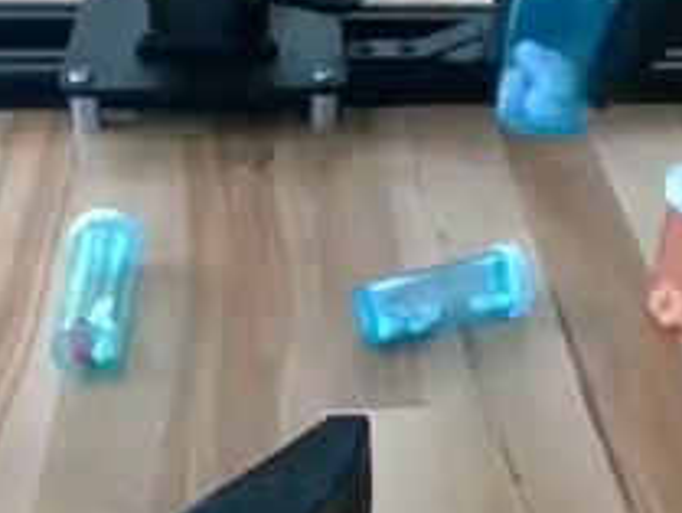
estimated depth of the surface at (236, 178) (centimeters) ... 46.5
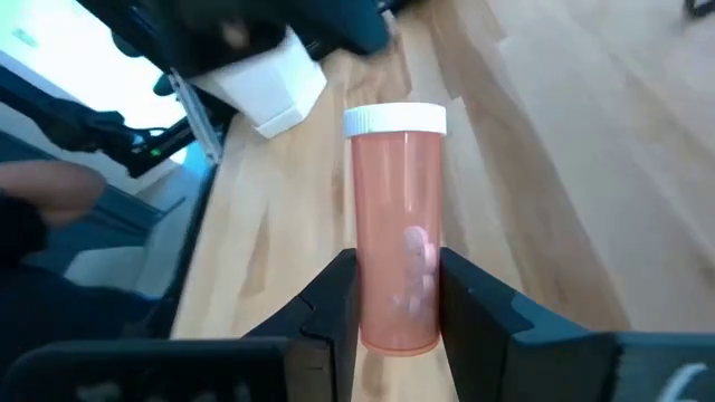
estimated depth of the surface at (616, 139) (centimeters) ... 23.4
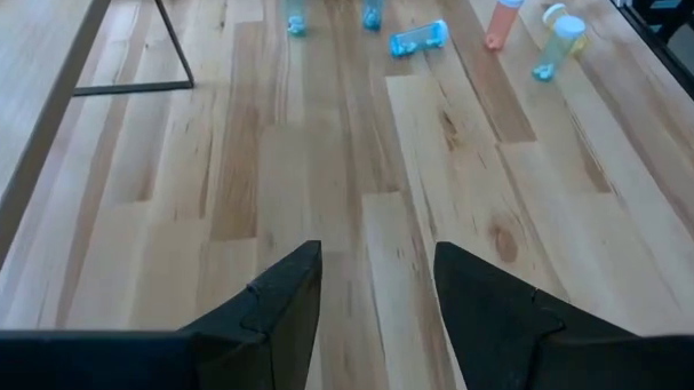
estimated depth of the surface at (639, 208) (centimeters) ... 30.9
